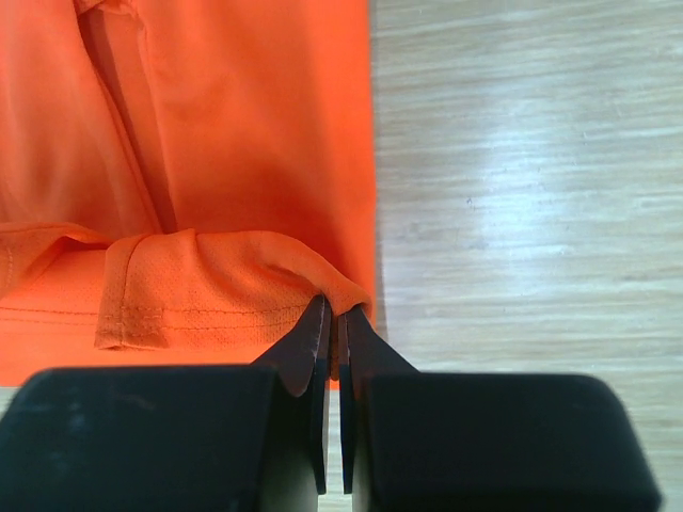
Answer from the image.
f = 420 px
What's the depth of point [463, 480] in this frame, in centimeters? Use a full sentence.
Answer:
Point [463, 480] lies at roughly 2.9 centimeters from the camera.
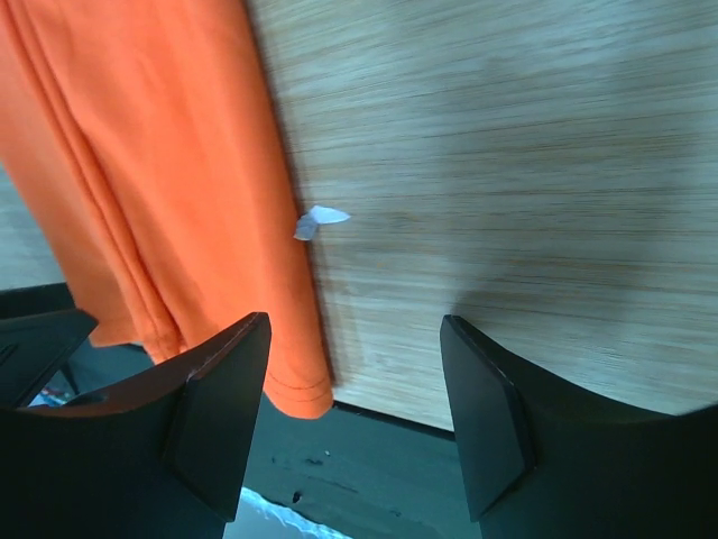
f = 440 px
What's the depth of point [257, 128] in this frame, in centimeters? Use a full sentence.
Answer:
Point [257, 128] lies at roughly 14.0 centimeters from the camera.
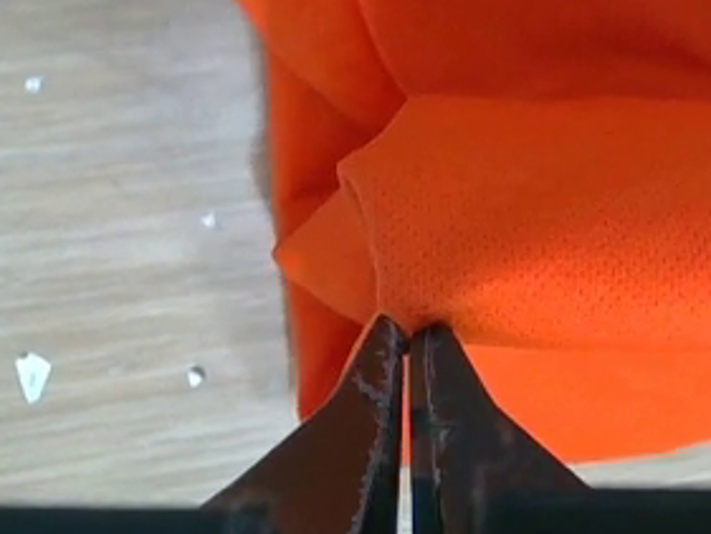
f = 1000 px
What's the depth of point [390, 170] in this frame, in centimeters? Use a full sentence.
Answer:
Point [390, 170] lies at roughly 15.9 centimeters from the camera.
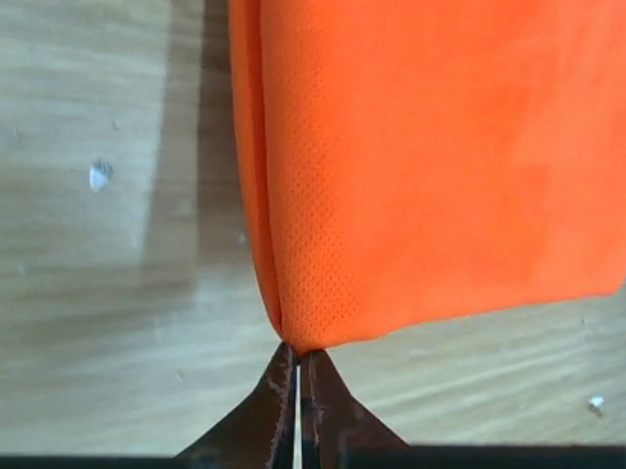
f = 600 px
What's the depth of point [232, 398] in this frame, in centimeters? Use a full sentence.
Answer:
Point [232, 398] lies at roughly 18.4 centimeters from the camera.
